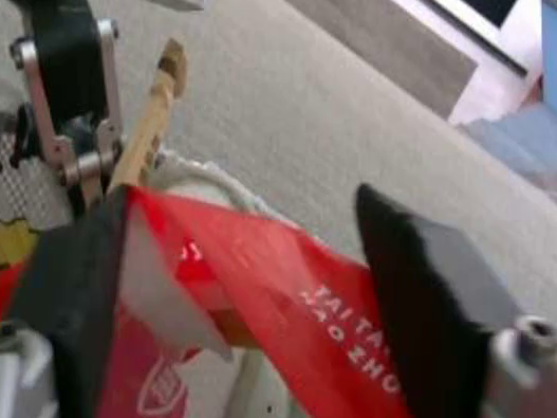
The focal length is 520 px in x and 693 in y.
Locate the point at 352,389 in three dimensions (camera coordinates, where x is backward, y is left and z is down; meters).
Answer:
(-0.109, -0.015, 0.028)

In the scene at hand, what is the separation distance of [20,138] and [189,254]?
13.6 cm

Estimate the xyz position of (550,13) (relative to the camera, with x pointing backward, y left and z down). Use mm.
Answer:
(-4536, -2152, -1178)

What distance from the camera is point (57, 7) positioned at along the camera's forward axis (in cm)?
19.3

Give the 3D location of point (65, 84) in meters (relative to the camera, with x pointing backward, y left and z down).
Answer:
(-0.193, 0.083, -0.037)

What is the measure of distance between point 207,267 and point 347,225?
4.117ft

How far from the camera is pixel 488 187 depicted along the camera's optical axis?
90.22 inches

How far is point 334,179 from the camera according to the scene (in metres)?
1.459

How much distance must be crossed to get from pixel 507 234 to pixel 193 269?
2.113 meters

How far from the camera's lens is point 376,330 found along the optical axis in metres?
0.111

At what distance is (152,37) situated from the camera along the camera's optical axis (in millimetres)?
1282

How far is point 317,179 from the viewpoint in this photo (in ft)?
4.597

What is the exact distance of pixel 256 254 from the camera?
11.4 cm

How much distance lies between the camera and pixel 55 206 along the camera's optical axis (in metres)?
0.227

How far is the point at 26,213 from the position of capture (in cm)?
21.9

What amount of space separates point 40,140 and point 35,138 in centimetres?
1.3
